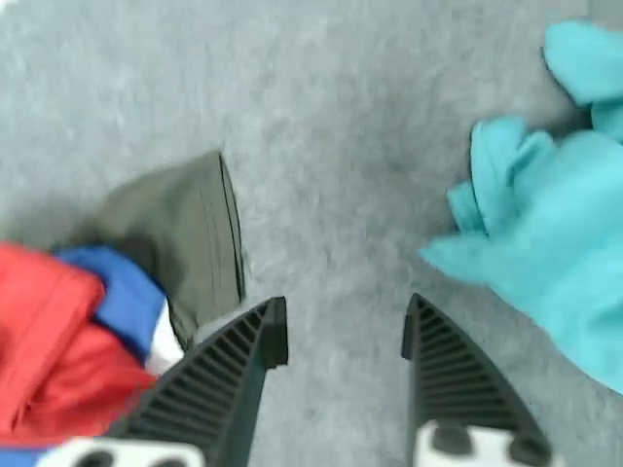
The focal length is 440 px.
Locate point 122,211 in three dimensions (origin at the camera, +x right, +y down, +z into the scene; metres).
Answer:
(-0.132, -0.016, 0.311)

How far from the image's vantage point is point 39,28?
1.215 feet

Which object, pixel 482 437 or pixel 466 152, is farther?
pixel 466 152

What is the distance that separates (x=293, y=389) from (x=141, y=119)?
0.757 feet

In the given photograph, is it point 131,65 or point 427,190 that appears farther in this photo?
point 131,65

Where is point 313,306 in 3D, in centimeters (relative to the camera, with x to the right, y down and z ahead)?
(0.3, 5.0, 29.8)

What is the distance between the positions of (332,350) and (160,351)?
111mm

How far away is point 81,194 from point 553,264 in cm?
32.6

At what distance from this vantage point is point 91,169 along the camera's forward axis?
1.115ft

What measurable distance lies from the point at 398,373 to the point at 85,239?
0.231 metres

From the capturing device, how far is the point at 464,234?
28.2cm

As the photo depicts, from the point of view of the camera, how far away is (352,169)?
1.013ft

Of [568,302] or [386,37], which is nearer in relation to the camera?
[568,302]

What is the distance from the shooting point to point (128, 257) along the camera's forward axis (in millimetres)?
302

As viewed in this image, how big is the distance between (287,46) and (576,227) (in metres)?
0.231

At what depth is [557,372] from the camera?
27.0cm

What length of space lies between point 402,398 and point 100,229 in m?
0.233

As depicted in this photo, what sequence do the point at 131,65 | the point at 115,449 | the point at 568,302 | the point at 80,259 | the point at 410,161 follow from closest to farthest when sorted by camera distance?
the point at 115,449
the point at 568,302
the point at 80,259
the point at 410,161
the point at 131,65

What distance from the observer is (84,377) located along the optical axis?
0.246 metres

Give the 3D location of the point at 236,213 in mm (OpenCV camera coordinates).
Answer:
(-52, -15, 314)

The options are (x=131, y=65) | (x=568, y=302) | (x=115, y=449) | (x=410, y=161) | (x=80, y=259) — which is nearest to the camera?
(x=115, y=449)

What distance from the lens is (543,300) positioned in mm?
246

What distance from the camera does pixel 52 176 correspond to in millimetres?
345
